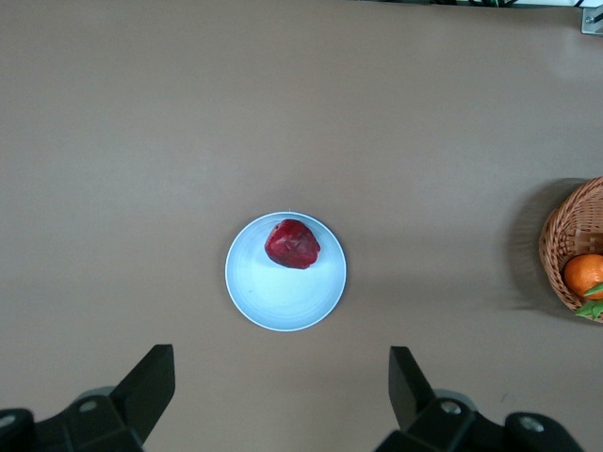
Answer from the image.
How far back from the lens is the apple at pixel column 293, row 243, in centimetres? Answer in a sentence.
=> The distance between the lens and the apple at pixel column 293, row 243 is 53.6 centimetres.
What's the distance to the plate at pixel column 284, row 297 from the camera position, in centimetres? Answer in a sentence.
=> From the lens, the plate at pixel column 284, row 297 is about 62.4 centimetres away.
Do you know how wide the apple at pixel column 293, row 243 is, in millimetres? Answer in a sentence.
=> In reality, the apple at pixel column 293, row 243 is 83 millimetres wide.
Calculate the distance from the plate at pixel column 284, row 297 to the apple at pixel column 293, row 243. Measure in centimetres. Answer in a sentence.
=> The distance of the plate at pixel column 284, row 297 from the apple at pixel column 293, row 243 is about 13.0 centimetres.
